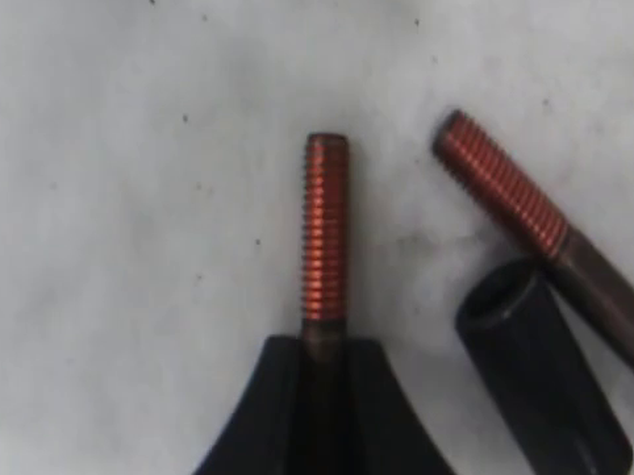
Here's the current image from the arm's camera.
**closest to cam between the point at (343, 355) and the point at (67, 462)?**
The point at (343, 355).

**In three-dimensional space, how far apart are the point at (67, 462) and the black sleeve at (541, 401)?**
About 8.8 centimeters.

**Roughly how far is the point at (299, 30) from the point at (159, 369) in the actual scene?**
About 6.9 centimeters.

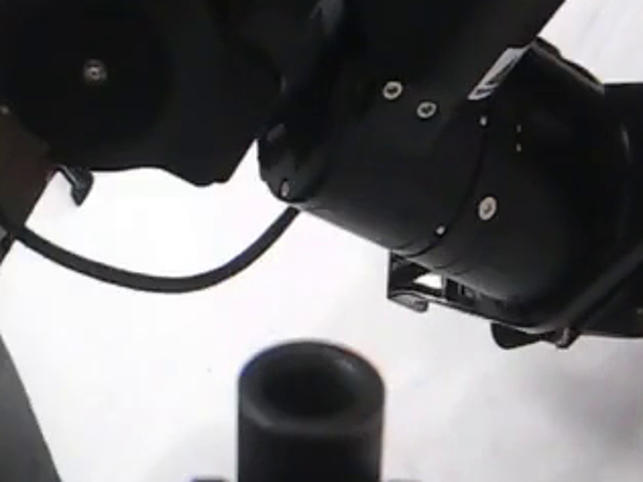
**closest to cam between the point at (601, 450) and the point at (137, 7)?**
The point at (137, 7).

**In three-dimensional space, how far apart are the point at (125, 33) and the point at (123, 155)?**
About 3.3 centimeters.

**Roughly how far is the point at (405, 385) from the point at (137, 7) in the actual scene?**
About 27.2 centimeters.

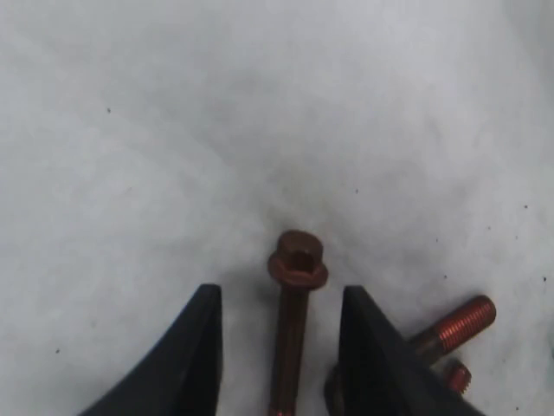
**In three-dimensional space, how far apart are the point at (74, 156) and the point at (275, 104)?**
About 6.8 centimeters.

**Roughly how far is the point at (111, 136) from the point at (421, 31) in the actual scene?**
About 11.7 centimeters.

